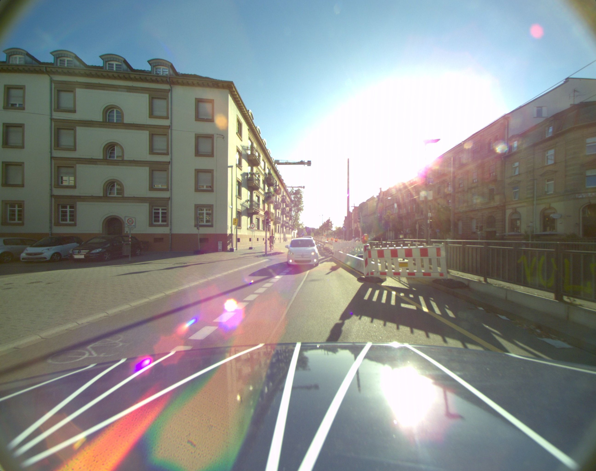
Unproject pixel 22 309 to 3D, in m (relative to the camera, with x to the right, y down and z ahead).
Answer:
(-6.56, 1.70, 4.96)

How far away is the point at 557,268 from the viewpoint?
3457mm

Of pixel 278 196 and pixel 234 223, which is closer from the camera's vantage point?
pixel 234 223

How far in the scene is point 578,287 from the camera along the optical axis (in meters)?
3.15

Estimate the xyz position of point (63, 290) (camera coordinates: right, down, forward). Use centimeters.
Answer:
(-736, 165, 653)

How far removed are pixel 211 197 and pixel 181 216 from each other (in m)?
3.06

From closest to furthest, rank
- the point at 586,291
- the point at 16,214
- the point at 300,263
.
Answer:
1. the point at 586,291
2. the point at 300,263
3. the point at 16,214

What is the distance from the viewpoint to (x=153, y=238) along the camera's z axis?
18274 mm

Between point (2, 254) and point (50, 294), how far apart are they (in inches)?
441

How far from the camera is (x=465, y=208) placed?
37.6 metres

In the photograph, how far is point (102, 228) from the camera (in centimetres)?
1782

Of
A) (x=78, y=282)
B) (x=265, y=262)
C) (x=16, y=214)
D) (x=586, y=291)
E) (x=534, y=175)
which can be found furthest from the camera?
(x=534, y=175)

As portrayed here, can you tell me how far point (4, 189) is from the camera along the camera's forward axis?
55.9ft

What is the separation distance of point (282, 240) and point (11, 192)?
40.9m

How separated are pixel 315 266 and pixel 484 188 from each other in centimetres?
3832

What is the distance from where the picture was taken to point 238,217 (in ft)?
73.3

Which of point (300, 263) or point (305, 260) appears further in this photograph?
point (300, 263)

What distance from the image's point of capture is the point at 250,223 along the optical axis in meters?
26.2

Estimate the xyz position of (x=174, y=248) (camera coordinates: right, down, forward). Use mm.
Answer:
(-11013, 958, 18426)

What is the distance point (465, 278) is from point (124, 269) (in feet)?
46.9

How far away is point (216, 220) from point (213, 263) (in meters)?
7.25

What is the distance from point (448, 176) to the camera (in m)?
43.5

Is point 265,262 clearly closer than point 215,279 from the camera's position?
No
